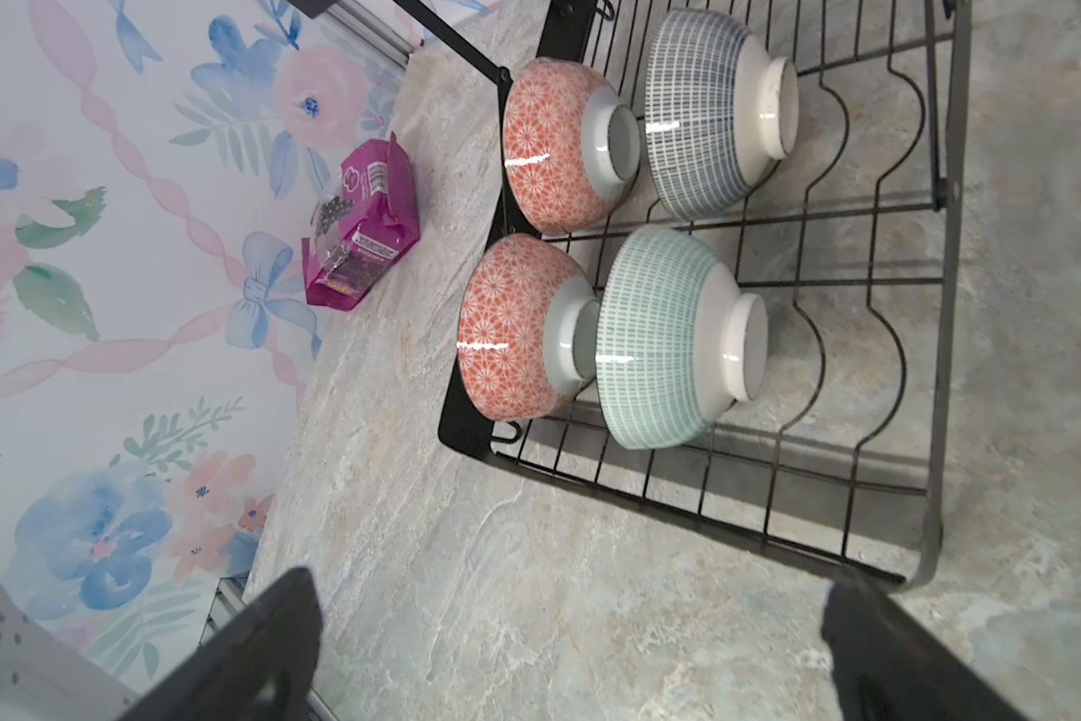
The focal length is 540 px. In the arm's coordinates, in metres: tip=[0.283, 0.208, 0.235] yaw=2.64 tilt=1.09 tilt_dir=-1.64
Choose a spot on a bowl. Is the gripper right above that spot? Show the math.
Bowl: pixel (678, 330)
Where the gripper would land: (882, 593)
Gap right in the picture ≈ -0.040 m
Gap up in the picture ≈ 0.099 m
Picture right, in the arm's axes = (cos(yaw), sin(yaw)) = (cos(2.64), sin(2.64)) = (-0.877, 0.481)
Picture up, in the arm's axes = (-sin(yaw), cos(yaw)) = (-0.481, -0.877)
Move = gap right × picture right + gap up × picture up = -0.040 × (-0.877, 0.481) + 0.099 × (-0.481, -0.877) = (-0.013, -0.106) m
Goal = tip + move = (0.283, 0.208) + (-0.013, -0.106) = (0.270, 0.102) m
Length of the move = √((-0.013)² + (-0.106)²) = 0.107 m
Lined up (within 0.02 m)? 0.107 ≥ 0.02, so no
